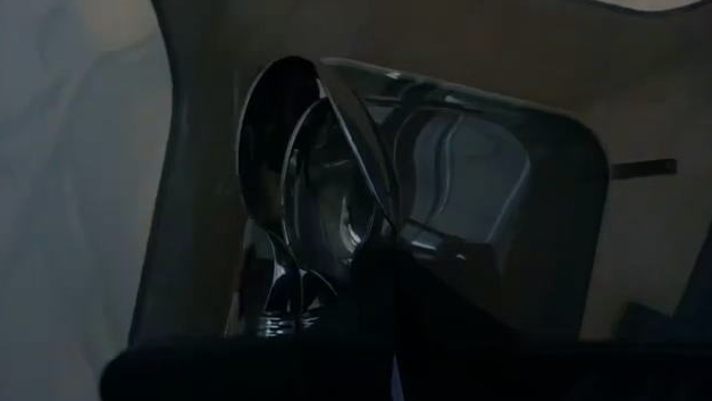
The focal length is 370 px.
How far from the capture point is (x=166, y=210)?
126 mm

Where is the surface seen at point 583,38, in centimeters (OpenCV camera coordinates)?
(9.0, -6.4, 14.4)

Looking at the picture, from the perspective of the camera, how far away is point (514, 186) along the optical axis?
142 millimetres

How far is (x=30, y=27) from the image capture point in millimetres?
121

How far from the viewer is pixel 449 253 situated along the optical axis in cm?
13.9

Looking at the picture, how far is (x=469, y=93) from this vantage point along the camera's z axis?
0.458ft

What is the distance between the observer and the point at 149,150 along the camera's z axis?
124mm

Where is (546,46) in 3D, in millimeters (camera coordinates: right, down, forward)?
(75, -60, 143)

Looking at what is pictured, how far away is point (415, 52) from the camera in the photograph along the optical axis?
5.39 inches

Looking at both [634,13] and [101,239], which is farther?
[634,13]

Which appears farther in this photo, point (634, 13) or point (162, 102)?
point (634, 13)

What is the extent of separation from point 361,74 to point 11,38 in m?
0.12

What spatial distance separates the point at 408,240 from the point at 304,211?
4.0 cm

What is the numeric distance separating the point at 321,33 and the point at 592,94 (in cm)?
10.8

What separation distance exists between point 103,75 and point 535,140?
0.513 ft

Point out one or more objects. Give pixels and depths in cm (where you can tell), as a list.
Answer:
- silver spoons (291, 294): 12.7 cm
- clear container (567, 156)

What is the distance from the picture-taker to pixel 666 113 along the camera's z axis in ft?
0.48
